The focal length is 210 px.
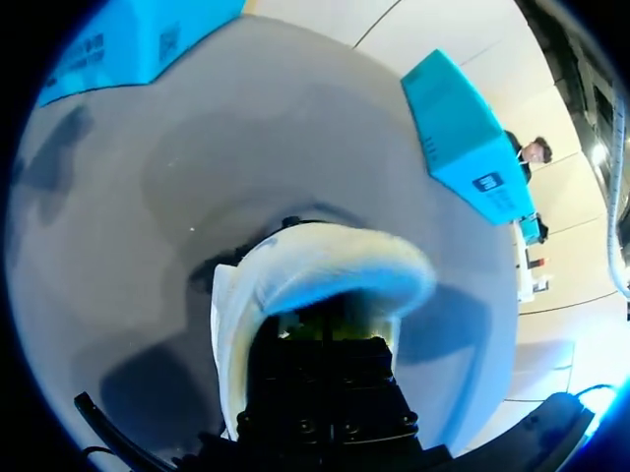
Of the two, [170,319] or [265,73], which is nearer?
[170,319]

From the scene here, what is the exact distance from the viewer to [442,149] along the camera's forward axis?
0.266 meters

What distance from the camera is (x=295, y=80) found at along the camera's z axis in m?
0.205

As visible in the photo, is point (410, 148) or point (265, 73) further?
point (410, 148)

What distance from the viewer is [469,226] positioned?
1.099 feet

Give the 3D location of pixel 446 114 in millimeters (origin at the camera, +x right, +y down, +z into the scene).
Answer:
(196, -211, 254)

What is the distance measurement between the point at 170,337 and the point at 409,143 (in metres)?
0.381

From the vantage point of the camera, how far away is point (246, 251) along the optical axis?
143mm

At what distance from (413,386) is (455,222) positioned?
0.263 m

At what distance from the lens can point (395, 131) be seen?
276mm

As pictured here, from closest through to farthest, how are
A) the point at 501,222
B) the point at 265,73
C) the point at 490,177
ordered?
the point at 265,73 → the point at 490,177 → the point at 501,222

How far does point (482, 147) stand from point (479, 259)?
23.4 centimetres

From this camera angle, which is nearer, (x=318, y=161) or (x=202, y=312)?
(x=202, y=312)

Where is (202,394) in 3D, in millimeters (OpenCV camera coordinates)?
(-93, 113, 100)

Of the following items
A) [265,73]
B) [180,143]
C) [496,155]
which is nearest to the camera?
[180,143]

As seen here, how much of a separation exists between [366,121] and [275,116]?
13.2 centimetres

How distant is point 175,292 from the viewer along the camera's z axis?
0.366ft

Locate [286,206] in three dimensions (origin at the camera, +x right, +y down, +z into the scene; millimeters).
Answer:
(-34, -29, 166)

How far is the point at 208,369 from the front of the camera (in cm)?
10.9

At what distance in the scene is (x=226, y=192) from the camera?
5.65 inches

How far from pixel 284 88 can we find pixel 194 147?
0.133 m

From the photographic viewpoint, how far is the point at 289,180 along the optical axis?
0.564 feet

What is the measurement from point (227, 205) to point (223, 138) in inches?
2.58
